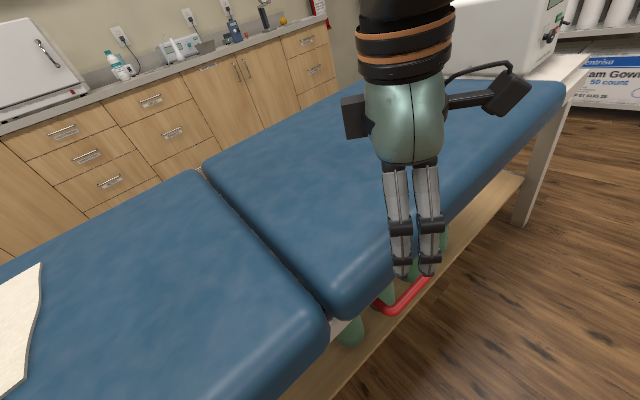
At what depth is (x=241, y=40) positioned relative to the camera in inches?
68.44

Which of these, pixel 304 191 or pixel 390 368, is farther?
pixel 390 368

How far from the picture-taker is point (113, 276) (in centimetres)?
41.5

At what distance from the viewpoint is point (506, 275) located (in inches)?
37.01

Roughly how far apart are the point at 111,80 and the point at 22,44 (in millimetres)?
693

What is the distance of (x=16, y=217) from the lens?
4.305 feet

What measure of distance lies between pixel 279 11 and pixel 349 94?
2035 mm

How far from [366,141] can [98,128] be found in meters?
1.60

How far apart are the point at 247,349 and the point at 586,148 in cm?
194.1

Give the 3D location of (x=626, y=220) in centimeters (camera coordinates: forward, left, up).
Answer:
(98.8, -123.3, -8.2)

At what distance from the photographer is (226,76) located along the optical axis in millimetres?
1672

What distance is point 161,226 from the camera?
0.50 m

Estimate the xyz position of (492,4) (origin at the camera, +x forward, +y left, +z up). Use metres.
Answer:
(0.732, -0.514, 0.583)

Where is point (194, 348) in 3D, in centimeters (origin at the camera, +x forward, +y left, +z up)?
(28.1, 14.3, -17.0)

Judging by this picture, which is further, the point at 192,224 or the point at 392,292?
the point at 392,292

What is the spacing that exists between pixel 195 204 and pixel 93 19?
2.02 meters

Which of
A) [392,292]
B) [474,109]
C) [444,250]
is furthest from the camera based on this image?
[444,250]

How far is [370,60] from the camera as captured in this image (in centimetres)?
15.3

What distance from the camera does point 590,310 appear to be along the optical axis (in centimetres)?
79.1

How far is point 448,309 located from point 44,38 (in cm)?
209.2

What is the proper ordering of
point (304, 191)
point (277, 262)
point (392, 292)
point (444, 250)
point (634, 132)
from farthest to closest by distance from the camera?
point (634, 132) → point (444, 250) → point (392, 292) → point (304, 191) → point (277, 262)

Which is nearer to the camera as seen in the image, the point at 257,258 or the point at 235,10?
the point at 257,258

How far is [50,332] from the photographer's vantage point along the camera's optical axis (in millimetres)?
354
